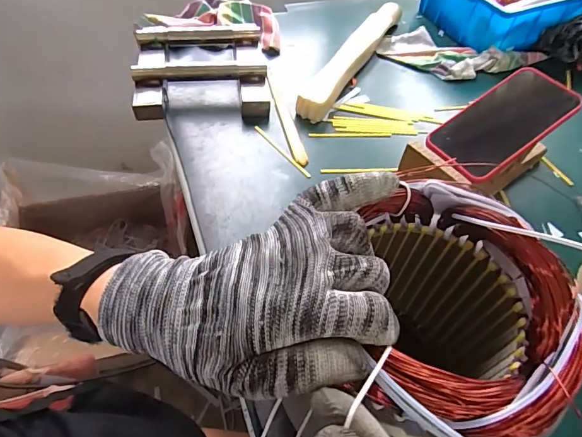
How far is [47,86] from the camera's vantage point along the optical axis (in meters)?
1.099

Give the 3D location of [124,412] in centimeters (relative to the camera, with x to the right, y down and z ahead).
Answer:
(-20.9, 24.4, 50.6)

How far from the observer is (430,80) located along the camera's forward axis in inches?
25.22

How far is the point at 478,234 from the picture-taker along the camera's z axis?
0.252 metres

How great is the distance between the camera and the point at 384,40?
689 mm

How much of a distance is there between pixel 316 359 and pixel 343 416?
2.4 centimetres

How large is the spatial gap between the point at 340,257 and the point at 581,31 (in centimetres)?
70.0

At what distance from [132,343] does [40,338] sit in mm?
728

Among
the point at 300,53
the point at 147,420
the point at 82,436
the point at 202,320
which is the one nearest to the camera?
the point at 202,320

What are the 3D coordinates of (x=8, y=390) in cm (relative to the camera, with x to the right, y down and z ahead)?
(-36.8, 22.4, 51.8)

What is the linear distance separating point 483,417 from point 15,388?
57.8 centimetres

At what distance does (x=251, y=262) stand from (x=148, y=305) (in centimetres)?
5.7

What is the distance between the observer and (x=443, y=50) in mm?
683

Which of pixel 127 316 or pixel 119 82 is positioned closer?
pixel 127 316

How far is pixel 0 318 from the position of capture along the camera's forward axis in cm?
28.1

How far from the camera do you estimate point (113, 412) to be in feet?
1.652

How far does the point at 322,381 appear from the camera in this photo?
0.567 feet

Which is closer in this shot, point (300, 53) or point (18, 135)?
point (300, 53)

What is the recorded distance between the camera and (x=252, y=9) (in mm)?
655

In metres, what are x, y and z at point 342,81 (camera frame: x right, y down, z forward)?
(0.072, -0.193, 0.584)

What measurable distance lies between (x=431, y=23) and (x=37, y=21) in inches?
37.82

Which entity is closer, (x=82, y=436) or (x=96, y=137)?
(x=82, y=436)

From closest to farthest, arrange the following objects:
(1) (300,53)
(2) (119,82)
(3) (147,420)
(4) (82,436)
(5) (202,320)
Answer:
(5) (202,320) → (4) (82,436) → (3) (147,420) → (1) (300,53) → (2) (119,82)
